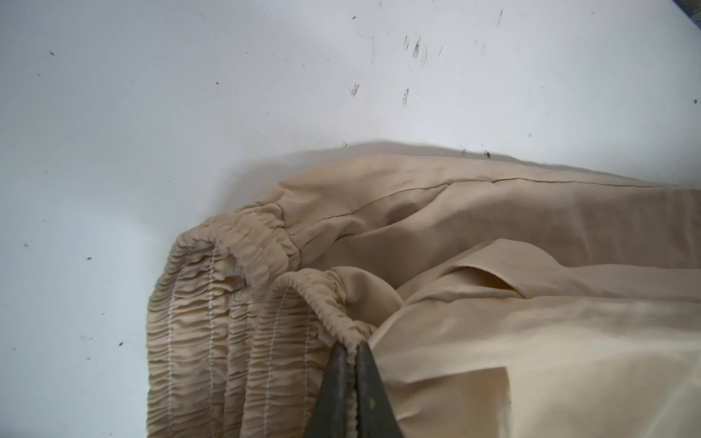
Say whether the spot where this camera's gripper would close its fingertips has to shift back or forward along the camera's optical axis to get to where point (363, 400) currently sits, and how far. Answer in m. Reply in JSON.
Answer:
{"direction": "back", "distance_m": 0.030}

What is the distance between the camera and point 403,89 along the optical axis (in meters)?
0.19

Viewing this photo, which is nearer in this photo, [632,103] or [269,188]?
[269,188]

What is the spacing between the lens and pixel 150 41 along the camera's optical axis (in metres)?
0.14

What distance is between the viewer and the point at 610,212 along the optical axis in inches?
9.25

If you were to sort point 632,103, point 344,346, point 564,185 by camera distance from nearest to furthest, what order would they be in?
1. point 344,346
2. point 564,185
3. point 632,103

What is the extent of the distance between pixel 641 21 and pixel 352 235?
1.250 feet

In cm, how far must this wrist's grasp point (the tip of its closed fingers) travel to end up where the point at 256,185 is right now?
10.9

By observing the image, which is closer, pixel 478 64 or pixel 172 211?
pixel 172 211

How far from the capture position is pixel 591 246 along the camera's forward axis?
0.23 meters

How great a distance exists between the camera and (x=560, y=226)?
0.712 ft

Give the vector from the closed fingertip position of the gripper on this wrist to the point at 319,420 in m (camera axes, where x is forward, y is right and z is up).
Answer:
(-0.033, -0.007, 0.003)

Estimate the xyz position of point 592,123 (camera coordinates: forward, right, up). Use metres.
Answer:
(0.239, 0.236, 0.081)

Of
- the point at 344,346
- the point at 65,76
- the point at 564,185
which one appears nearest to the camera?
the point at 344,346

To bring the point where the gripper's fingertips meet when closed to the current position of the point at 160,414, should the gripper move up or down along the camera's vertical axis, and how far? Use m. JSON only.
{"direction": "down", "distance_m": 0.040}

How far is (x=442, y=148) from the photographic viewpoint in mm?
194

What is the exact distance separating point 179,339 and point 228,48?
6.25 inches

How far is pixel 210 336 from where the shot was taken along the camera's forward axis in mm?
128

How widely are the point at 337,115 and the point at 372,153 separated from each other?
0.114ft

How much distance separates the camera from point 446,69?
19.6 centimetres

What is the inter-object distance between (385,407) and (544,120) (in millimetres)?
263

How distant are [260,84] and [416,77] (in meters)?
0.11

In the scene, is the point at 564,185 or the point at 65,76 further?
the point at 564,185

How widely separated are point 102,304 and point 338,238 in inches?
5.34

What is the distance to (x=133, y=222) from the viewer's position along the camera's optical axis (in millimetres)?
140

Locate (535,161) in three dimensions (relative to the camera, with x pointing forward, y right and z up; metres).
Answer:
(0.219, 0.166, 0.043)

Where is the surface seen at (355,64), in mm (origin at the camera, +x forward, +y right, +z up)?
(176, 5, 100)
